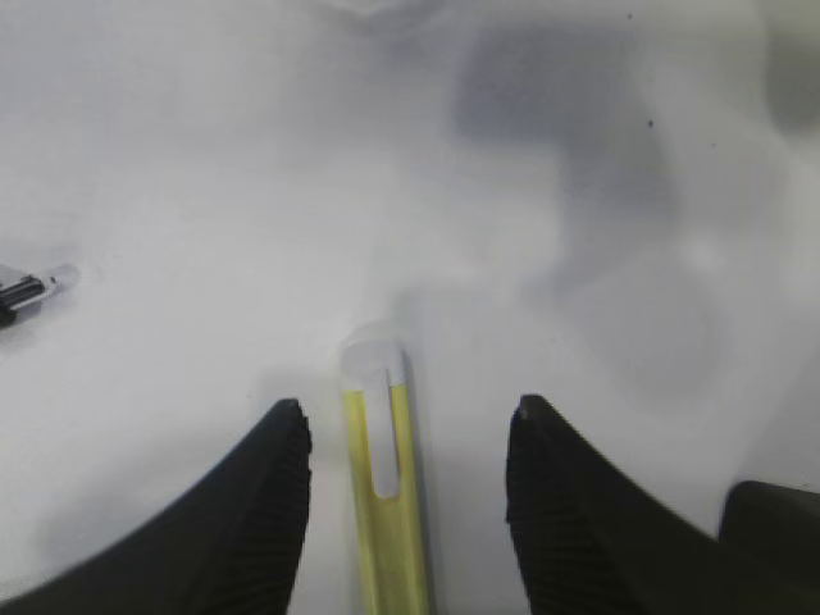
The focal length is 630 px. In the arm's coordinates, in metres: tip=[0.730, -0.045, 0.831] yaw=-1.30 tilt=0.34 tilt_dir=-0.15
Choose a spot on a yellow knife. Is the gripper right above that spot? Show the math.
Yellow knife: pixel (385, 500)
Going straight down, the gripper lands at: (385, 374)
Error right in the image ≈ -0.002 m
Error up in the image ≈ -0.029 m
Image right, in the arm's axes = (cos(yaw), sin(yaw)) = (cos(-1.30), sin(-1.30)) = (0.267, -0.964)
Image up, in the arm's axes = (-sin(yaw), cos(yaw)) = (0.964, 0.267)
Move = error right * image right + error up * image up = -0.002 * (0.267, -0.964) + (-0.029) * (0.964, 0.267) = (-0.028, -0.006) m
Target = tip + move = (0.730, -0.045) + (-0.028, -0.006) = (0.702, -0.051) m
Distance to move = sqrt((-0.028)^2 + (-0.006)^2) = 0.029 m
Lined up (within 0.02 m)? 0.029 >= 0.02, so no
